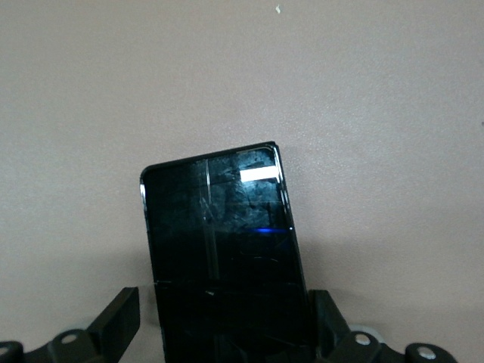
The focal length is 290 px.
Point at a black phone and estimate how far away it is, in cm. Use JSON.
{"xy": [232, 302], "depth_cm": 13.0}
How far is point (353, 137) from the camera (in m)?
0.147
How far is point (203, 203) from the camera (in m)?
0.134
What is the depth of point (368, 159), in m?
0.145
